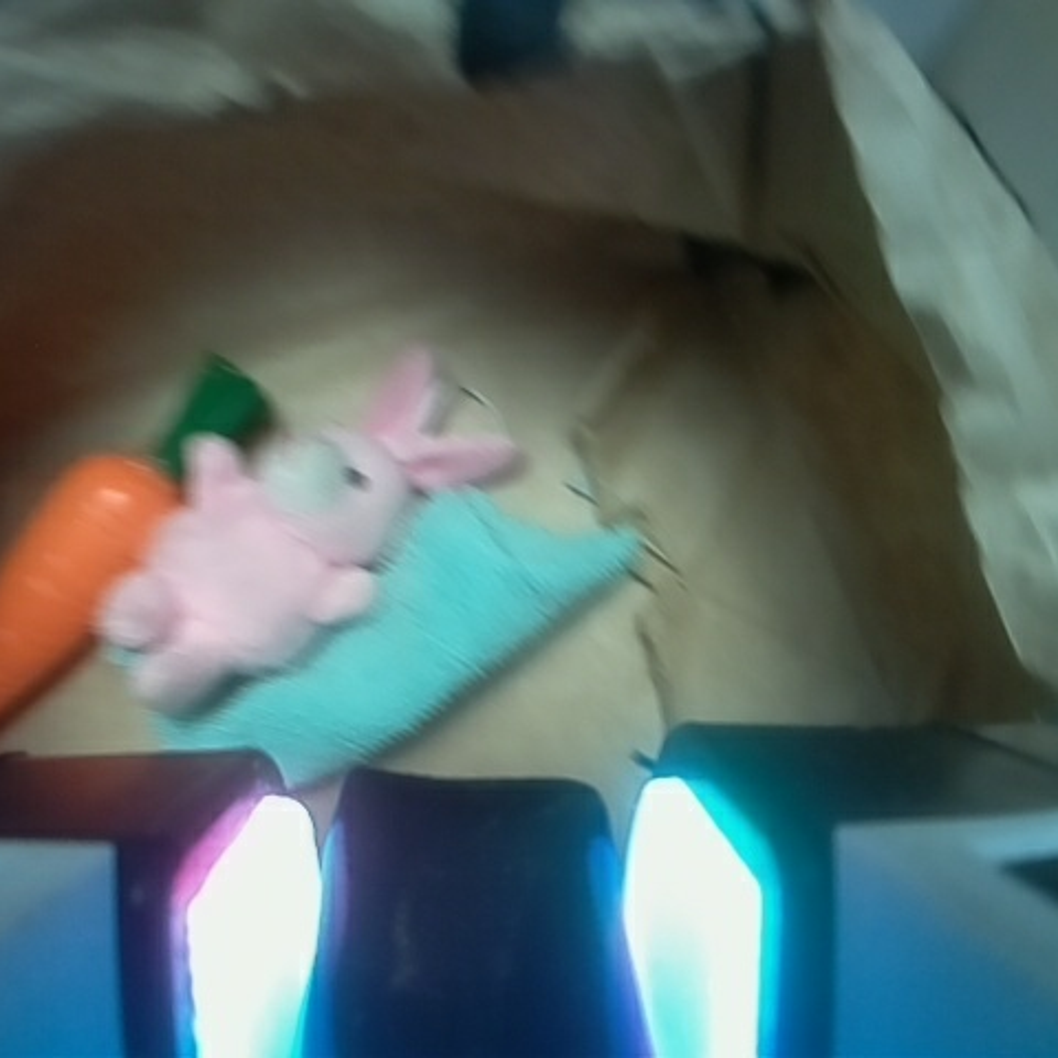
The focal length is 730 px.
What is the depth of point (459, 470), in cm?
18.2
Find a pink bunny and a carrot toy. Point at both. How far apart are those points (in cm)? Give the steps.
Pink bunny: at (258, 563), depth ≈ 16.2 cm
Carrot toy: at (87, 534), depth ≈ 16.7 cm
Offset in the image plane ≈ 4.2 cm
Depth offset = 16.7 - 16.2 = 0.5 cm
Straight-line distance = √(offset in the image plane² + depth offset²) = √(4.2² + 0.5²) = 4.2 cm
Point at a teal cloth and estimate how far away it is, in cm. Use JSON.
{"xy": [479, 583], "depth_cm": 15.9}
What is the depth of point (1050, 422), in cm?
8.6
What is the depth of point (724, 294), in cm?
19.2
